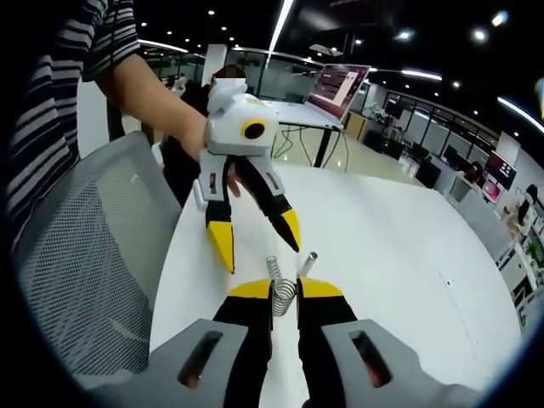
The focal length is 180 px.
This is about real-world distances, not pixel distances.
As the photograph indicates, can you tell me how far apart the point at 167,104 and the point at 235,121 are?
0.13m

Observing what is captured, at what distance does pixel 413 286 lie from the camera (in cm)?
25.5

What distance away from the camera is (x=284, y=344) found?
16.8 centimetres

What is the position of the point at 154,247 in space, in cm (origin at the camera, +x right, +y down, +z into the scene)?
(-19.7, 7.3, 22.9)

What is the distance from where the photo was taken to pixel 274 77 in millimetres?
4372

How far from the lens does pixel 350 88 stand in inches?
19.19

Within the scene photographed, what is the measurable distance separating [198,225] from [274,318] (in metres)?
0.20

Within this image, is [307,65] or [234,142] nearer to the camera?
[234,142]

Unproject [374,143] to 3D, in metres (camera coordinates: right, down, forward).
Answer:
(2.690, -1.650, 4.382)

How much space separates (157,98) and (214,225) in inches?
7.99

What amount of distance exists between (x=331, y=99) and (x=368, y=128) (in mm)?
4691

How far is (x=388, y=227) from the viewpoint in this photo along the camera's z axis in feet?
1.31

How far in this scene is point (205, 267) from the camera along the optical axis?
9.28 inches

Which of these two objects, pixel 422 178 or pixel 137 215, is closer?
pixel 137 215

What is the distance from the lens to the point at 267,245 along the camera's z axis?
29.5 centimetres

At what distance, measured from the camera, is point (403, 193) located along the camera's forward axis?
0.61 m

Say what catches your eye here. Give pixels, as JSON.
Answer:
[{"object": "mesh chair", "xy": [86, 256]}]

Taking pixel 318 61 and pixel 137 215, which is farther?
pixel 318 61
